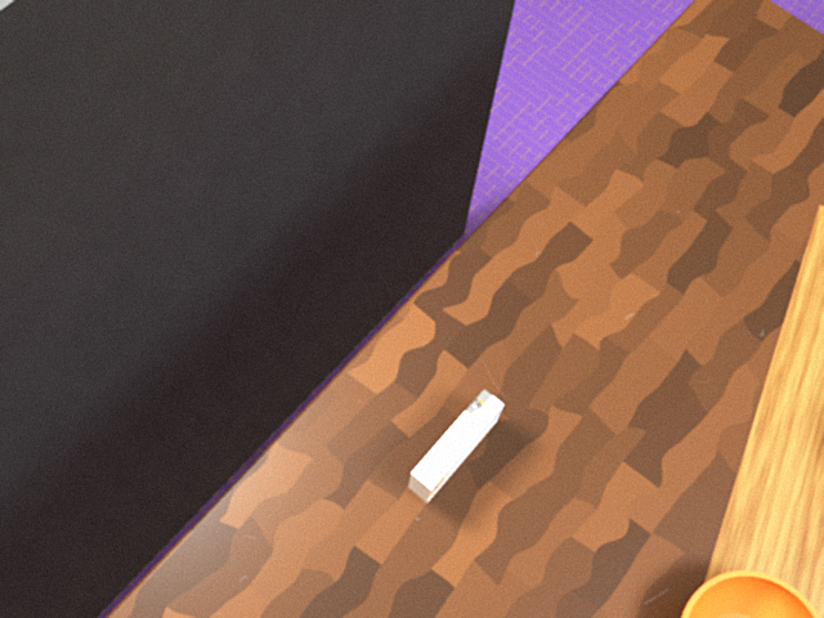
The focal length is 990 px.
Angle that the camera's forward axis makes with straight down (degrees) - 24 deg
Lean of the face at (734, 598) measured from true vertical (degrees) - 46 deg
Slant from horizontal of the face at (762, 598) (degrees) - 49 deg
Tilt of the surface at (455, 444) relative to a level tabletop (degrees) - 0 deg
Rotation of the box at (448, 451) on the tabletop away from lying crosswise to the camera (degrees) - 50 deg
